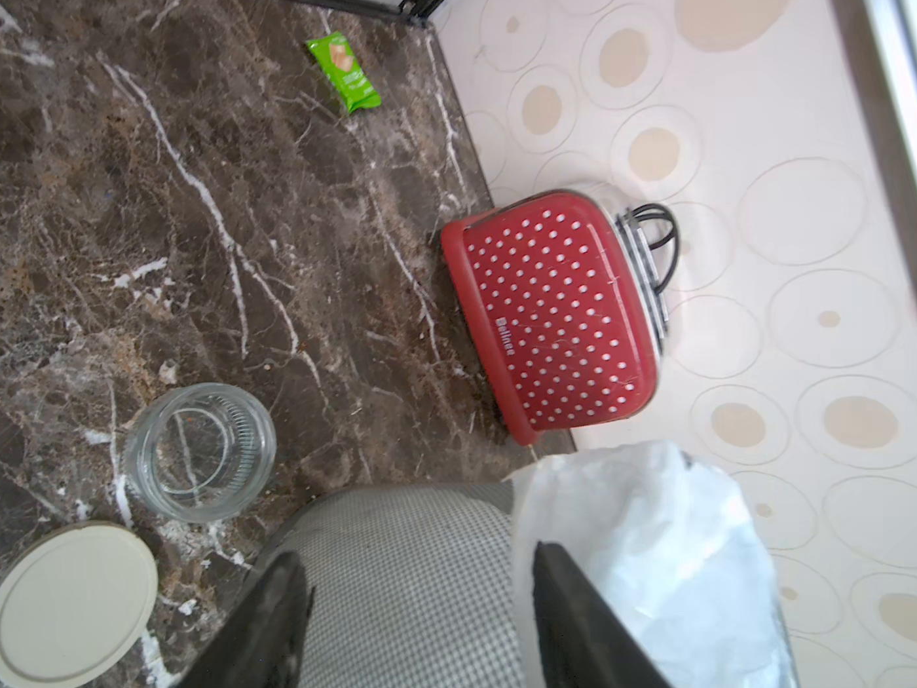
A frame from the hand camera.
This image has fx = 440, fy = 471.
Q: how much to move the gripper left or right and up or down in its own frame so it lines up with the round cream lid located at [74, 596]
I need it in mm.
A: It's 200 mm to the left and 158 mm down in the gripper's frame.
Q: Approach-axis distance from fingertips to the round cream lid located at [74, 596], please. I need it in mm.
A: About 96 mm, forward only.
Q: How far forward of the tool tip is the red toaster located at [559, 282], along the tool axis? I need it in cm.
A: 37.0 cm.
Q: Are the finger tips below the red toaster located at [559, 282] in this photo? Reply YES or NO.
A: YES.
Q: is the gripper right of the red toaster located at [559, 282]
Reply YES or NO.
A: NO
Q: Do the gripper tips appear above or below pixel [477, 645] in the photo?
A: The gripper tips appear above pixel [477, 645] in the photo.
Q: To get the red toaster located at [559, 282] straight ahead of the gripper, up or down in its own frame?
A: To aim directly at the red toaster located at [559, 282], the end effector must shift, in its own frame, down.
